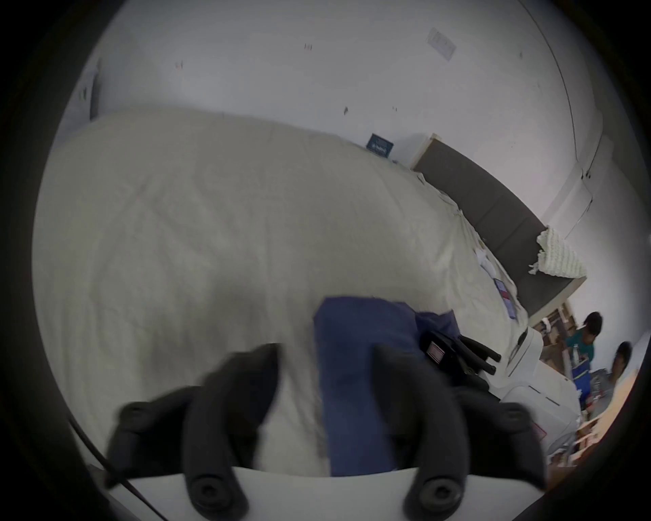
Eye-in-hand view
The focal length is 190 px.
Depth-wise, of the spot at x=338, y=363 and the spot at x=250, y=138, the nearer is the spot at x=338, y=363.
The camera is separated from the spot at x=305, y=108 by 82.1 centimeters.
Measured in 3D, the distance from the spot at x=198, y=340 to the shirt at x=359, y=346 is 14.8 centimeters.
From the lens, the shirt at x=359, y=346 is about 17.6 centimeters away.
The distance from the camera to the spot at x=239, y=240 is 21.3 centimeters.
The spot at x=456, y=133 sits 101.3 centimeters from the camera.
